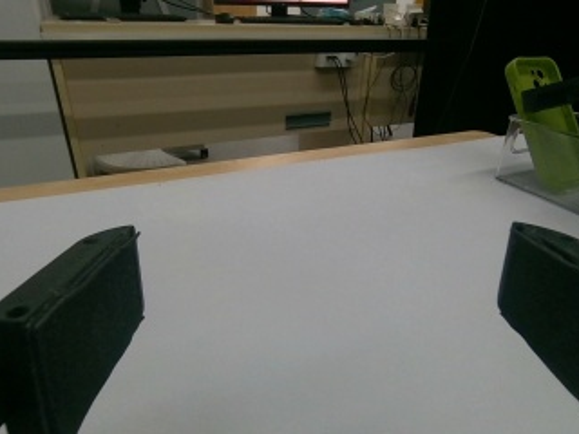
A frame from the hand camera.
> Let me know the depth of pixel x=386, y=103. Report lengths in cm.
Around 175.7cm
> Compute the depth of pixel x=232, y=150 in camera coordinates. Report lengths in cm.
Around 194.6cm
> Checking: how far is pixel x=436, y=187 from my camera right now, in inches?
Around 17.3in
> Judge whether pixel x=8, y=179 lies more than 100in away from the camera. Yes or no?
No
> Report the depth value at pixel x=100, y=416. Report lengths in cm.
Around 18.0cm
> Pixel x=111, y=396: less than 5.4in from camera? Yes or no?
No
